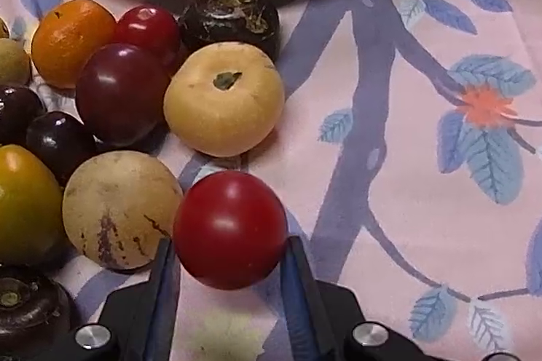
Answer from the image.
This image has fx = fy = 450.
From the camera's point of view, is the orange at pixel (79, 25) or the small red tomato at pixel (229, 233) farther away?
the orange
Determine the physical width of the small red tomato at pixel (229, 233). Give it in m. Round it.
0.03 metres
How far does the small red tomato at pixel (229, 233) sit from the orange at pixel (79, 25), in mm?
134 millimetres
